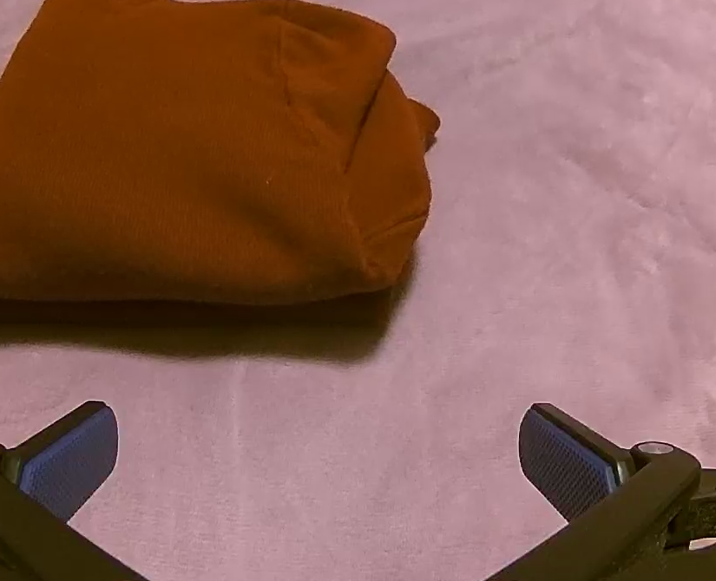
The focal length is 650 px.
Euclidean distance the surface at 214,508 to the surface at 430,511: 8.6 cm.
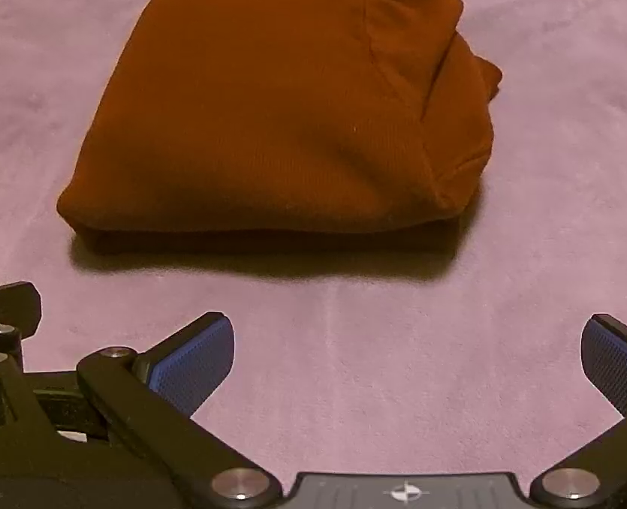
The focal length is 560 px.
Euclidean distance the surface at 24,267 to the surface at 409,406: 23.8 cm.
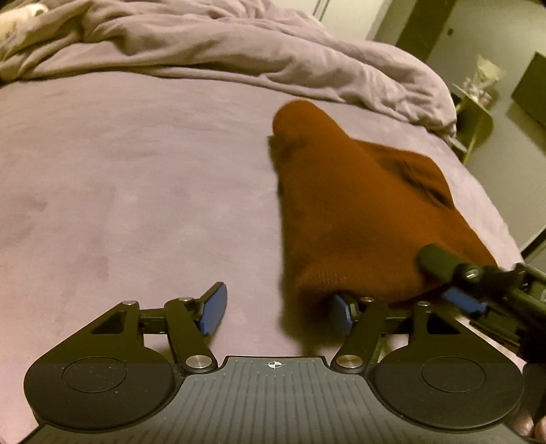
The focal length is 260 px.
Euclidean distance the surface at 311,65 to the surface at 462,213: 41.3 cm.
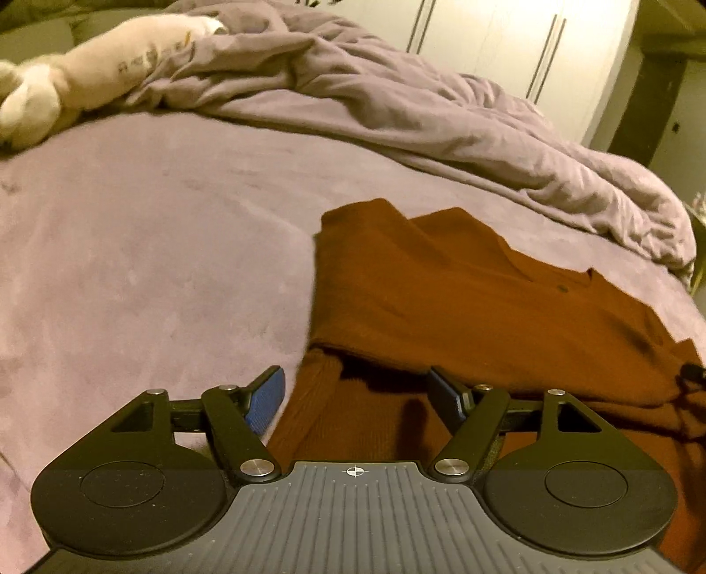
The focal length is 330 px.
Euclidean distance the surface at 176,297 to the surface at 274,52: 52.0 cm.
